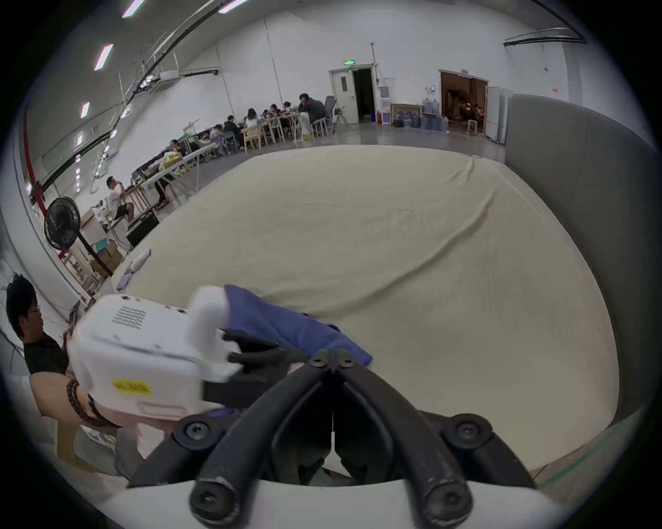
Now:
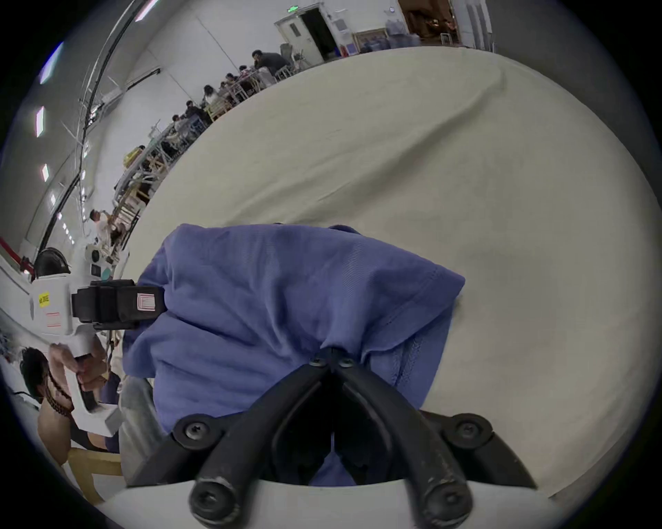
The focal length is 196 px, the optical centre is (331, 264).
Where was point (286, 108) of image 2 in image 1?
[315, 198]
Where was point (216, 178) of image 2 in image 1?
[253, 241]
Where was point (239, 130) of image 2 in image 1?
[274, 194]
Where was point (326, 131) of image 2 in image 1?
[338, 247]
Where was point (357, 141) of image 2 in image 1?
[353, 266]
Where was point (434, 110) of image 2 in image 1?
[407, 252]
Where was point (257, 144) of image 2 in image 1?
[290, 228]
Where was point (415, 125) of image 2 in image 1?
[389, 264]
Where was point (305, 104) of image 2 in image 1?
[330, 204]
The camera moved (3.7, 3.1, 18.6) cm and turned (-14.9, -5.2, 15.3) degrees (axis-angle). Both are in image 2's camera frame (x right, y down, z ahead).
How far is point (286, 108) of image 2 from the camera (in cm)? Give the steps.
In image 1: (315, 198)
Lens distortion: too large to triangulate
Depth ≈ 39.7 cm
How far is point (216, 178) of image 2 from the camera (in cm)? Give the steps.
In image 1: (253, 241)
Lens distortion: too large to triangulate
Depth ≈ 33.8 cm
